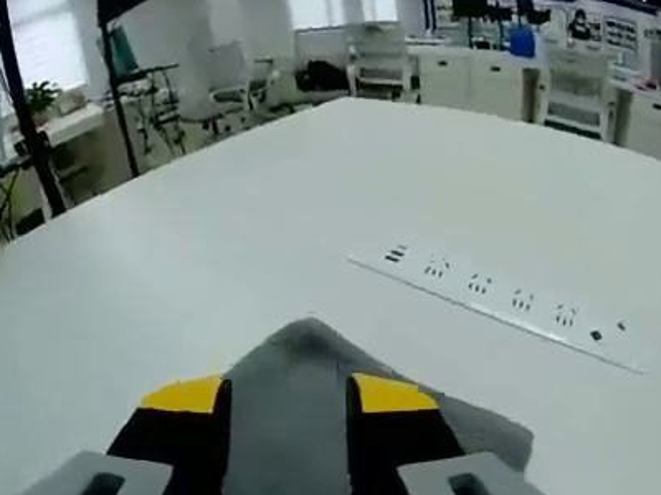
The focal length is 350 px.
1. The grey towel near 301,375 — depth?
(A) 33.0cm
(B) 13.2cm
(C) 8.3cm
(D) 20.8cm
D
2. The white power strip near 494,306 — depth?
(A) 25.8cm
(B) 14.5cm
A
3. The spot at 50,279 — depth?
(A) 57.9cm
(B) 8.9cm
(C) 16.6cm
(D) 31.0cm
D
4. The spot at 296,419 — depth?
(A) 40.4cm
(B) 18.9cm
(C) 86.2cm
B
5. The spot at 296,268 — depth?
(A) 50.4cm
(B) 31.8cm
B
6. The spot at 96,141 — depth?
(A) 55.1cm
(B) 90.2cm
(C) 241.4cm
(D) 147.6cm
C
